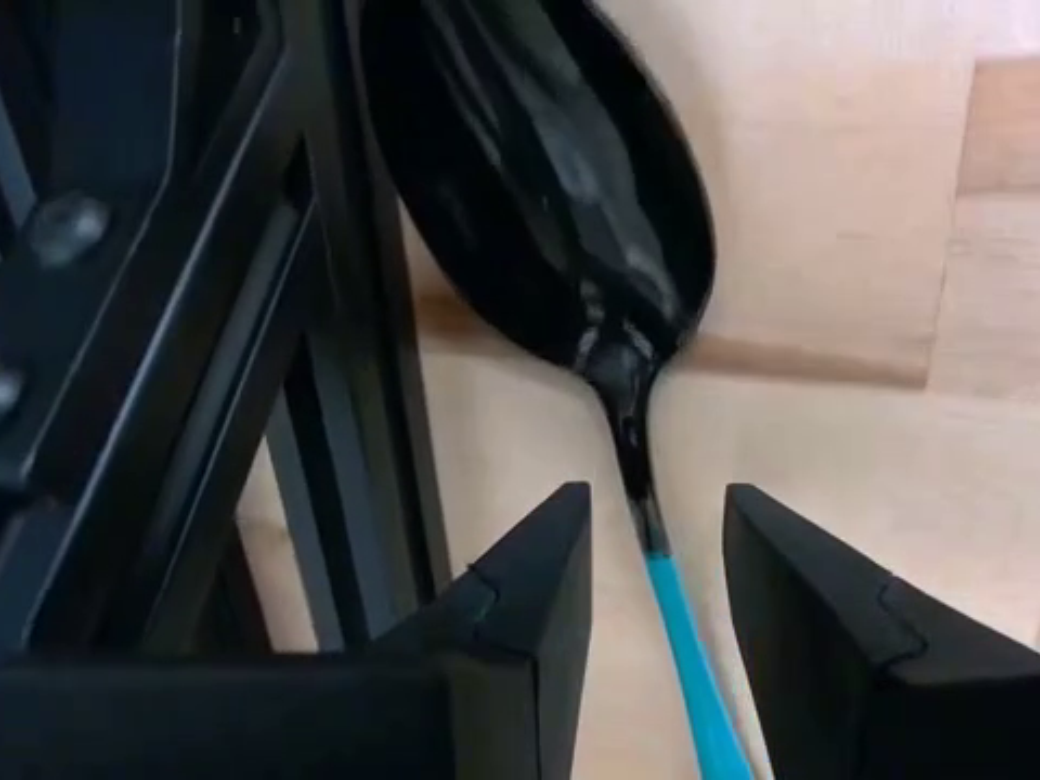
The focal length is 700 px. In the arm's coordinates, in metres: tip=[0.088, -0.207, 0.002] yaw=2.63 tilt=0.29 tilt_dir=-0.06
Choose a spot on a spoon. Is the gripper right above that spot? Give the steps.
Spoon: at (590, 261)
Spot straight below the gripper: (678, 470)
Error right in the image: about -0.013 m
Error up in the image: about 0.038 m
Image right, in the arm's axes = (cos(yaw), sin(yaw)) = (cos(2.63), sin(2.63)) = (-0.872, 0.490)
Image up, in the arm's axes = (-sin(yaw), cos(yaw)) = (-0.490, -0.872)
Move = error right * image right + error up * image up = -0.013 * (-0.872, 0.490) + 0.038 * (-0.490, -0.872) = (-0.007, -0.040) m
New position = tip + move = (0.088, -0.207) + (-0.007, -0.040) = (0.081, -0.247) m
Length of the move = sqrt((-0.007)^2 + (-0.040)^2) = 0.041 m
Lined up (within 0.02 m)? 0.041 >= 0.02, so no
